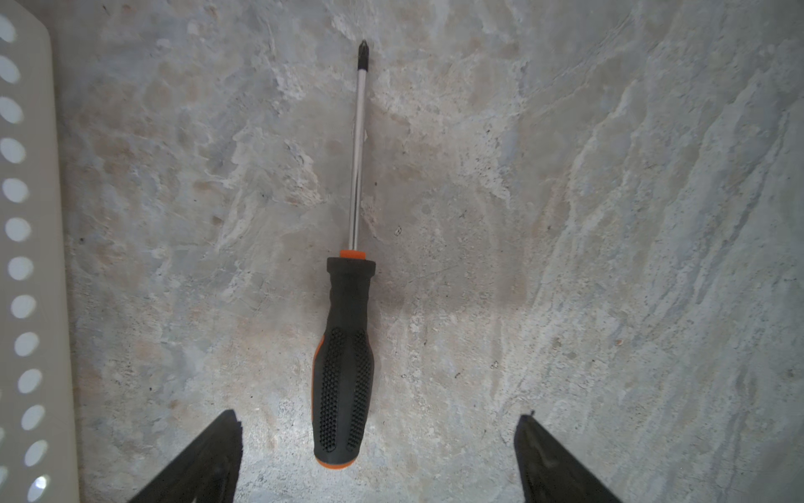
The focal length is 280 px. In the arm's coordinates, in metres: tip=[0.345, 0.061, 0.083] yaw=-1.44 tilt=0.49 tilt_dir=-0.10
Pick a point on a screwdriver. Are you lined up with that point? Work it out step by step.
Screwdriver: at (349, 348)
Where the gripper would land: (388, 356)
Error right in the image ≈ -0.022 m
Error up in the image ≈ 0.012 m
Image right, in the arm's axes = (cos(yaw), sin(yaw)) = (cos(-1.44), sin(-1.44)) = (0.130, -0.991)
Image up, in the arm's axes = (-sin(yaw), cos(yaw)) = (0.991, 0.130)
Move = error right * image right + error up * image up = -0.022 * (0.130, -0.991) + 0.012 * (0.991, 0.130) = (0.009, 0.023) m
Target = tip + move = (0.345, 0.061) + (0.009, 0.023) = (0.354, 0.084) m
Length of the move = sqrt(0.009^2 + 0.023^2) = 0.025 m
Lined up (within 0.02 m)? 0.025 >= 0.02, so no
